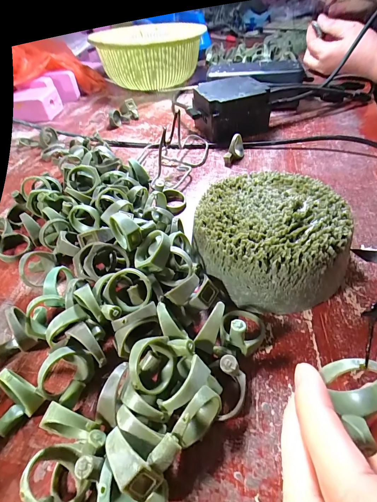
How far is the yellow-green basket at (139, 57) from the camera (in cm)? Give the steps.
Edges: (87, 39), (206, 31)
True span ≈ 22.0 cm
Span in the image = √((206 − 87)² + (39 − 31)²) = 119 px
Focal length ≈ 280 px
Distance = focal length × true span ÷ span in the image = 280 × 22.0 ÷ 119 = 51.8 cm
